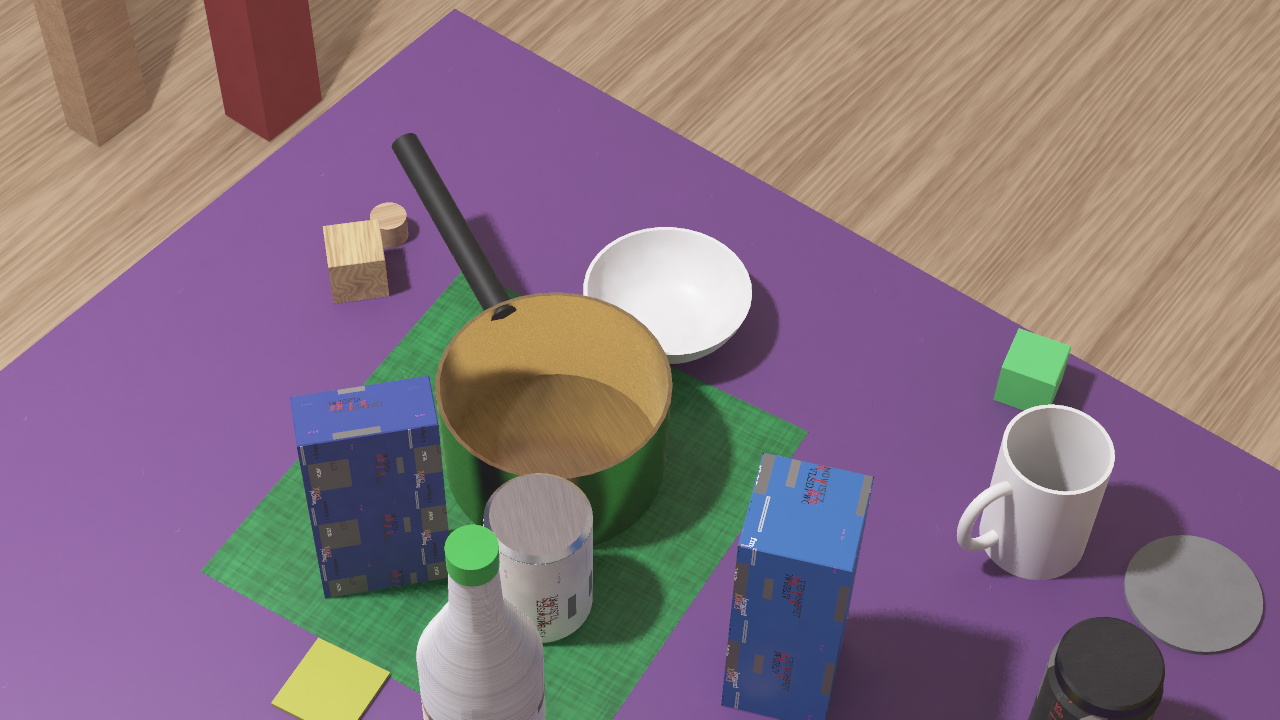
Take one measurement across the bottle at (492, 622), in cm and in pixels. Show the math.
True span ≈ 6.1 cm
Opposite edges: (427, 625), (531, 621)
Span in the image = √((531 - 427)² + (625 - 621)²) = 104 px
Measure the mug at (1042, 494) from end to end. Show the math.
True span ≈ 12.8 cm
Opposite edges: (1005, 569), (1084, 413)
Span in the image = √((1084 - 1005)² + (569 - 413)²) = 175 px
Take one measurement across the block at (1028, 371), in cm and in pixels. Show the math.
True span ≈ 4.5 cm
Opposite edges: (1003, 363), (1060, 382)
Span in the image = √((1060 - 1003)² + (382 - 363)²) = 60 px
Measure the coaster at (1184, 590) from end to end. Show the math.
True span ≈ 9.8 cm
Opposite edges: (1129, 563), (1256, 626)
Span in the image = √((1256 - 1129)² + (626 - 563)²) = 142 px
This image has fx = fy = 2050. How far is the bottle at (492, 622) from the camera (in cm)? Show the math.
Depth = focal length · true span / span in the image = 2050 · 6.1 / 104 = 120.2 cm
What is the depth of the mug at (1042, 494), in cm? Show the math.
Depth = focal length · true span / span in the image = 2050 · 12.8 / 175 = 149.9 cm
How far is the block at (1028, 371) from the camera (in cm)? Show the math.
Depth = focal length · true span / span in the image = 2050 · 4.5 / 60 = 153.8 cm
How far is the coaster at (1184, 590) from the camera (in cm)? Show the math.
Depth = focal length · true span / span in the image = 2050 · 9.8 / 142 = 141.5 cm
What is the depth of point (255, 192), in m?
1.71
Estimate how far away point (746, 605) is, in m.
1.31
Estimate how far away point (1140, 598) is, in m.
1.48
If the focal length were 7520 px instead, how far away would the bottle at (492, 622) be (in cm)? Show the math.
Depth = focal length · true span / span in the image = 7520 · 6.1 / 104 = 441.1 cm
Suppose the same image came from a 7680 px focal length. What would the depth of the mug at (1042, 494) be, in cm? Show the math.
Depth = focal length · true span / span in the image = 7680 · 12.8 / 175 = 561.7 cm
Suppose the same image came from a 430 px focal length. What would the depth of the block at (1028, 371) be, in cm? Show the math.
Depth = focal length · true span / span in the image = 430 · 4.5 / 60 = 32.2 cm
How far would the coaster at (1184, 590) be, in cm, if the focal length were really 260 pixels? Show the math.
Depth = focal length · true span / span in the image = 260 · 9.8 / 142 = 17.9 cm
